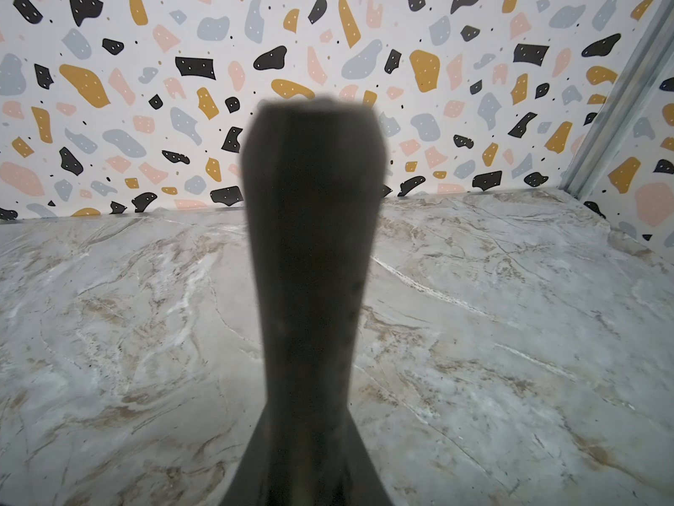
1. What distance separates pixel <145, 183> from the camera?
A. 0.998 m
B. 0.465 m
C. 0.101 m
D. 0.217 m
B. 0.465 m
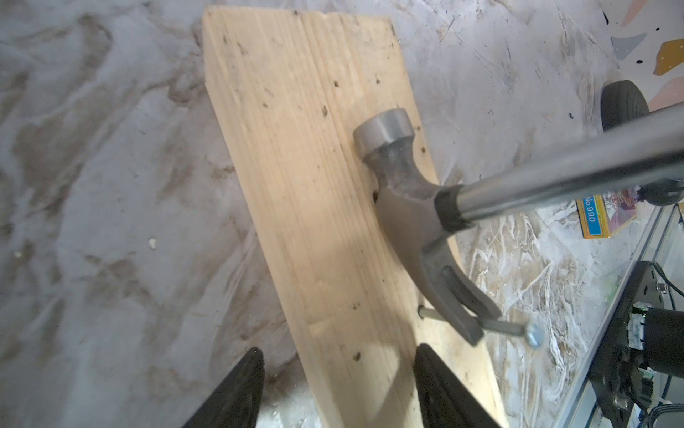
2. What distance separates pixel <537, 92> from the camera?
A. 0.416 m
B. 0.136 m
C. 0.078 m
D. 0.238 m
D. 0.238 m
